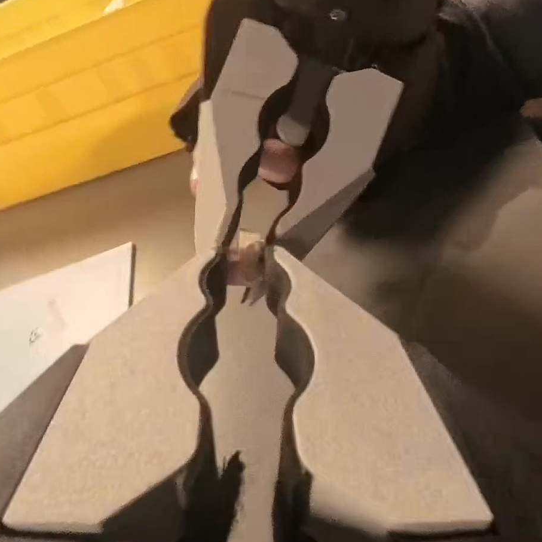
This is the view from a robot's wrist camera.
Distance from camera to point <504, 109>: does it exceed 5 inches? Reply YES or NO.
YES

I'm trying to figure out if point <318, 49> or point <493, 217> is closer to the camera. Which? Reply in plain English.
Should be point <318, 49>.

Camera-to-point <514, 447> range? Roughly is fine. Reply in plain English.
3 inches or so.

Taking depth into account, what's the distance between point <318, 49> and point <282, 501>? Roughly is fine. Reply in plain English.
7 inches or so.

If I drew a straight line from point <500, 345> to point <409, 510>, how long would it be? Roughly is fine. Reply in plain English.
Roughly 5 inches.

